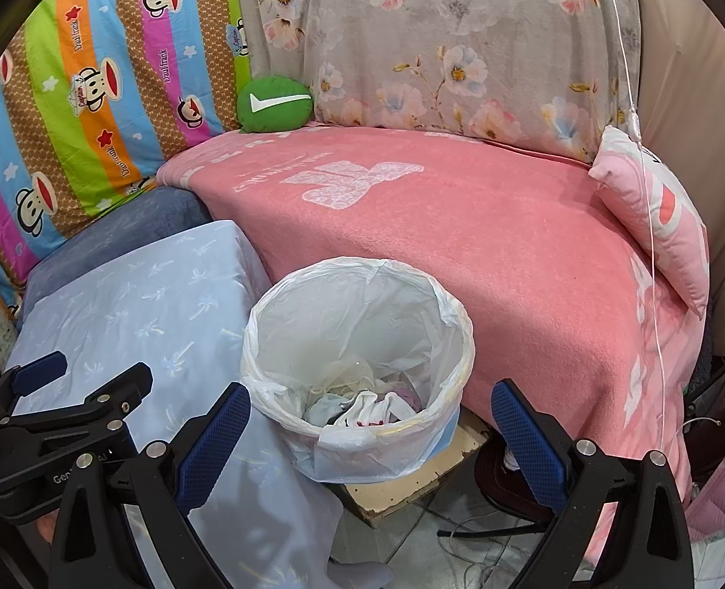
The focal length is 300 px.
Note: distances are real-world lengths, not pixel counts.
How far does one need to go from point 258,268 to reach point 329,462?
417mm

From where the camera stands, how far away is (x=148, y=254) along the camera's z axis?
507mm

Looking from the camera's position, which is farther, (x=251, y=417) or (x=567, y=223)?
(x=567, y=223)

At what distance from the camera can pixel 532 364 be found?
1.009 feet

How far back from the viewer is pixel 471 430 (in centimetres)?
48.3

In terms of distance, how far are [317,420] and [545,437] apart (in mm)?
375

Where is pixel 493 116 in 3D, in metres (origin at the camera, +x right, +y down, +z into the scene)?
(0.395, -0.550, 0.742)

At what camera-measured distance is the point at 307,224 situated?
1.563 ft

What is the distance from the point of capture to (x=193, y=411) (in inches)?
9.99

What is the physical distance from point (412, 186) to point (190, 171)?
742 mm

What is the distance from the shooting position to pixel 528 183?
21.17 inches

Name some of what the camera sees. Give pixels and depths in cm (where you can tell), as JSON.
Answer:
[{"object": "pink pillow", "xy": [660, 210]}, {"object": "dark blue cushion", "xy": [118, 230], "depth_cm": 68.8}, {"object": "striped monkey-print quilt", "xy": [79, 114]}, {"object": "white bag-lined bin", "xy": [358, 361], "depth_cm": 47.3}, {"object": "pink blanket", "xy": [467, 230], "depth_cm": 40.9}, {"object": "green round pillow", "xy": [274, 104], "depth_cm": 108.8}]

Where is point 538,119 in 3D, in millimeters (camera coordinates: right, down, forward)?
(499, -510, 646)

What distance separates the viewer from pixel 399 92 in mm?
878

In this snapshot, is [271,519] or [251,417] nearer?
[271,519]

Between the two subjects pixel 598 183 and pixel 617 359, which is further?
pixel 598 183

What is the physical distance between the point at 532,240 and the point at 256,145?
3.064 ft

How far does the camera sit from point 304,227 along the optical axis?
48.1 centimetres
